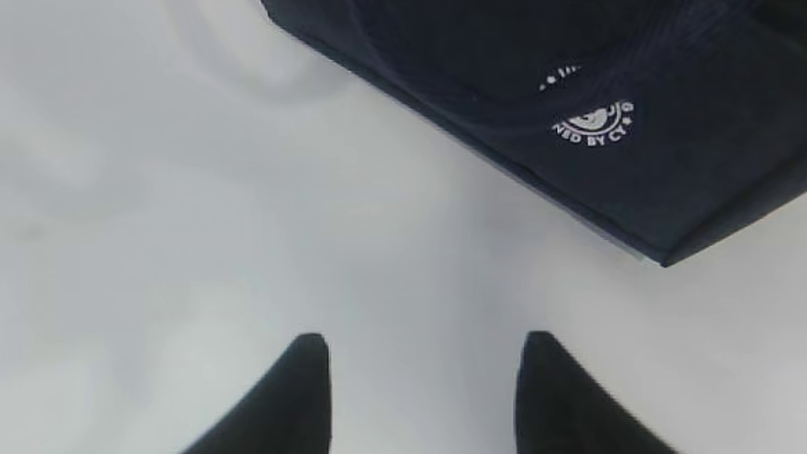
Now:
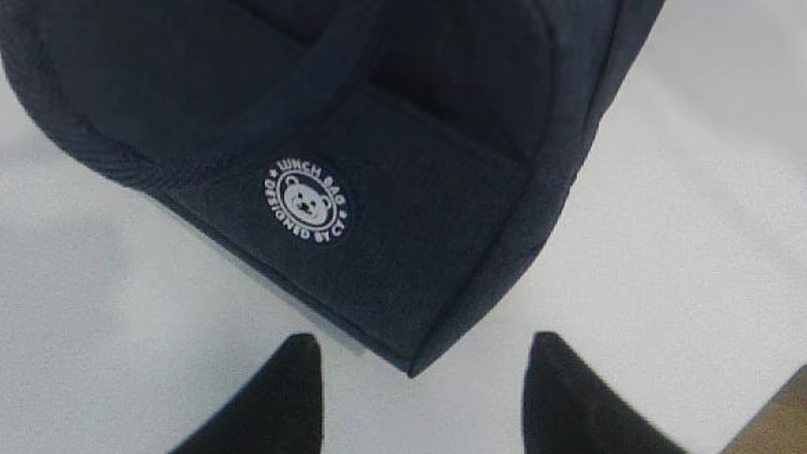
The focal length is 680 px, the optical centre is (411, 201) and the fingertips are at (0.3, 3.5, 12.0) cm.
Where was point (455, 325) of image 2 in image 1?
[724, 225]
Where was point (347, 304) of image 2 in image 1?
[608, 202]
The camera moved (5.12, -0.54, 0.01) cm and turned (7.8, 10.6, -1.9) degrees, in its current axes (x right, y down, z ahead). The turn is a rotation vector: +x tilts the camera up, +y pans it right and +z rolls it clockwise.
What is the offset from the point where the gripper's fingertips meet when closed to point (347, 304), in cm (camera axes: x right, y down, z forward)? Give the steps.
In image 1: (608, 202)
Lens distortion: small
With the camera's turn undone = (608, 202) rotated by (-7.8, -10.6, 1.9) degrees = (477, 298)
Shift in x = 477 - 347 = 130 px
Pixels from centre = 477 - 411 = 66 px
Depth = (focal length * move right - pixels from centre * move ahead) / shift = (680 * 5.12 - 66 * 0.01) / 130 = (3481.6 - 0.66) / 130 = 3480.94 / 130 = 26.8 cm
Right of the camera = (x - centre x) * depth / focal length = (347 - 411) * 26.8 / 680 = -2.5 cm
Down from the camera = (y - centre y) * depth / focal length = (304 - 201) * 26.8 / 680 = 4.1 cm
From the fingertips = (right, down, depth) - fingertips = (-2.5, 4.1, 26.8) - (0.3, 3.5, 12.0) = (-2.8, 0.6, 14.8) cm
Would closing now pinch that exact spot? no
